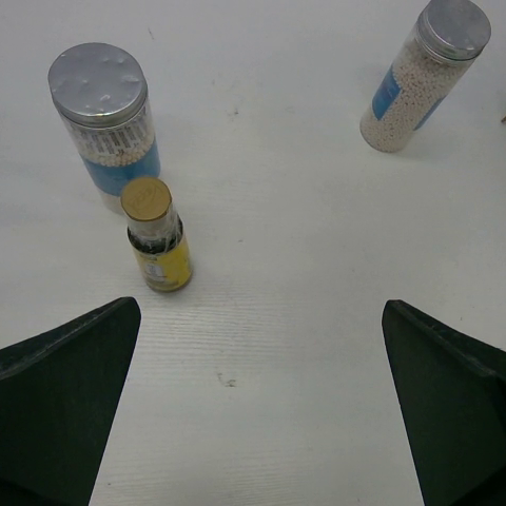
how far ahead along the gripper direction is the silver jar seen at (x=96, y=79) Around 16 cm to go.
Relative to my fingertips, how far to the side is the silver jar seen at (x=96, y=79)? Around 11 cm to the left.
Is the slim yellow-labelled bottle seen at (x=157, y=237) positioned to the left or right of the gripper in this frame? Left, no doubt.
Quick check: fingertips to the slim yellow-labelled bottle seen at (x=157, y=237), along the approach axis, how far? Approximately 9 cm.
